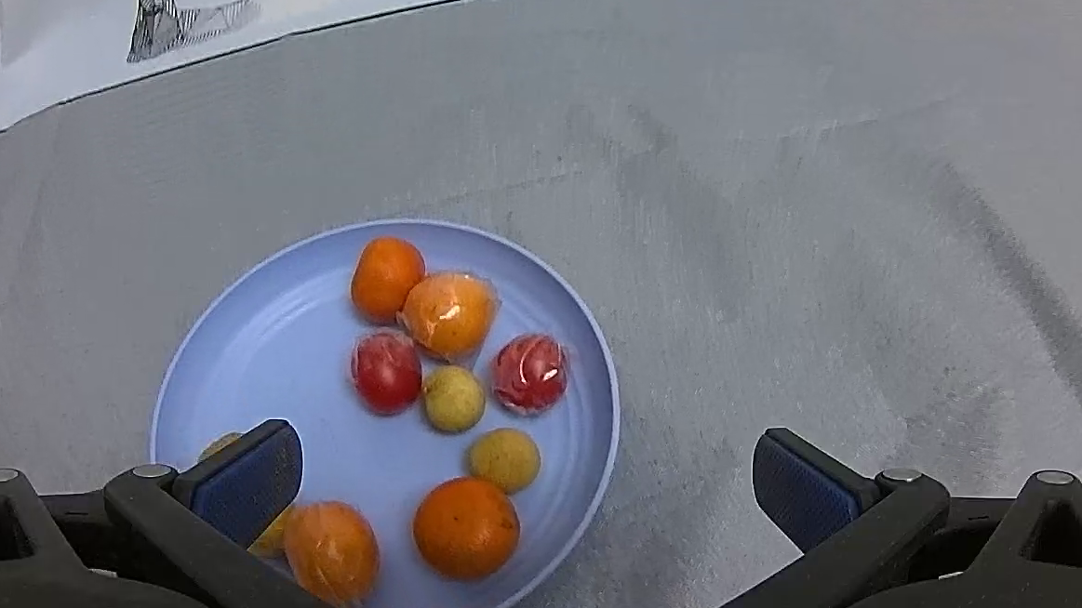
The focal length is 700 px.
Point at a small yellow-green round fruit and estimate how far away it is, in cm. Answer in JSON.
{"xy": [506, 458], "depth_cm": 25.6}
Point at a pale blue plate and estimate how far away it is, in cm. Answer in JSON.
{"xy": [268, 354], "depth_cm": 31.3}
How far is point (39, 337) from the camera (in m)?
0.331
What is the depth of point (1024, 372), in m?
0.269
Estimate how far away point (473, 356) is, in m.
0.300
